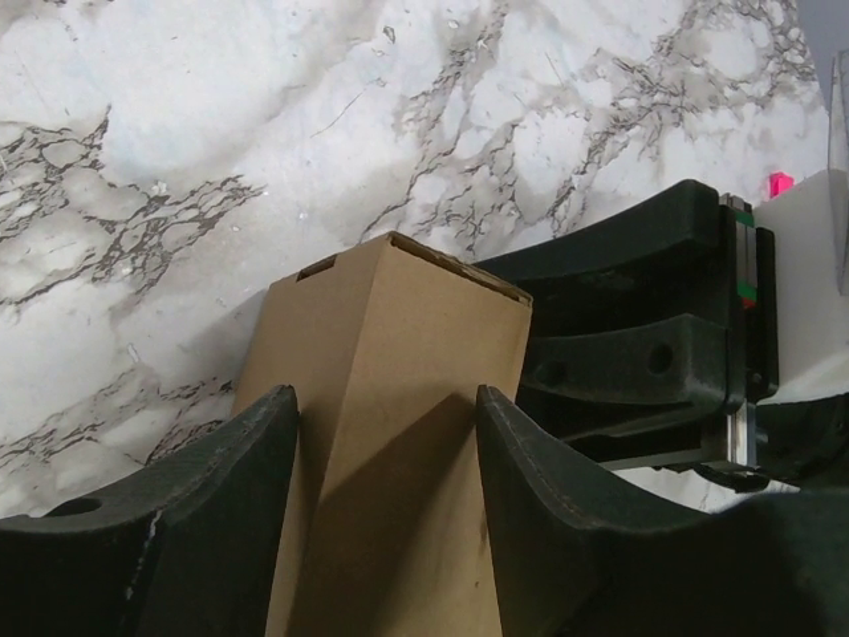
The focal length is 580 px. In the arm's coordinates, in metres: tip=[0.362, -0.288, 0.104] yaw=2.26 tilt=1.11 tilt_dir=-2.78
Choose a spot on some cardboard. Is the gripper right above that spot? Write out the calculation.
Cardboard: at (393, 328)
Spot straight below the gripper: (268, 401)
Error right in the image ≈ -0.003 m
Error up in the image ≈ 0.017 m
Image right, in the arm's axes = (cos(yaw), sin(yaw)) = (cos(2.26), sin(2.26)) = (-0.636, 0.772)
Image up, in the arm's axes = (-sin(yaw), cos(yaw)) = (-0.772, -0.636)
Move = error right × image right + error up × image up = -0.003 × (-0.636, 0.772) + 0.017 × (-0.772, -0.636) = (-0.011, -0.013) m
Target = tip + move = (0.362, -0.288) + (-0.011, -0.013) = (0.351, -0.301) m
Distance to move = √((-0.011)² + (-0.013)²) = 0.017 m
Lined up (within 0.02 m)? 0.017 < 0.02, so yes
